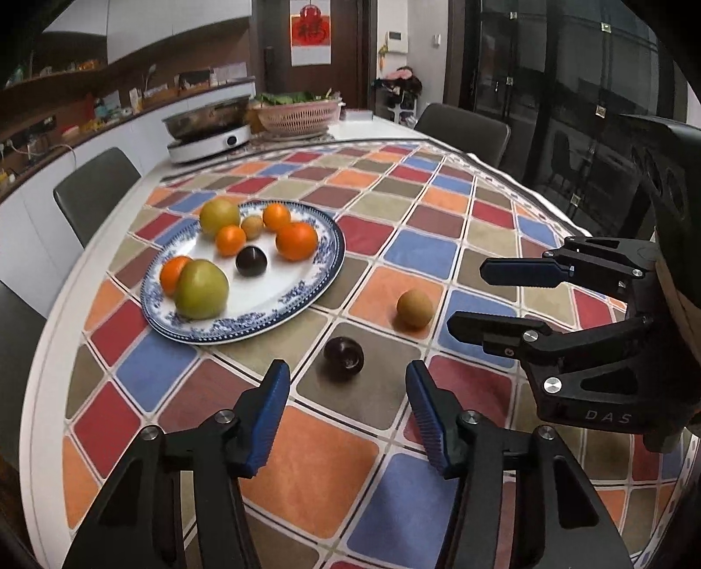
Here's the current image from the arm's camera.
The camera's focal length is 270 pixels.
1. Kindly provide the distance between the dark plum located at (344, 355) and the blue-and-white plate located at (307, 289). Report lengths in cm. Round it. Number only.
7
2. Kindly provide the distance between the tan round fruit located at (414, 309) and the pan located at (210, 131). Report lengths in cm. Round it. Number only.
67
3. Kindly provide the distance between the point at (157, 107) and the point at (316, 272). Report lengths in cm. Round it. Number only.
186
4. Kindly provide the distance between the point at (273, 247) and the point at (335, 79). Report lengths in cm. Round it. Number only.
227
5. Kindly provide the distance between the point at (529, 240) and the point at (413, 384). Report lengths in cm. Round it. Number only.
31
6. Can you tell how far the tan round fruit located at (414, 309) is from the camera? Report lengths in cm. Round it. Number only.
19
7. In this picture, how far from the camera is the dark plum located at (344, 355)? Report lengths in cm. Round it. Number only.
16
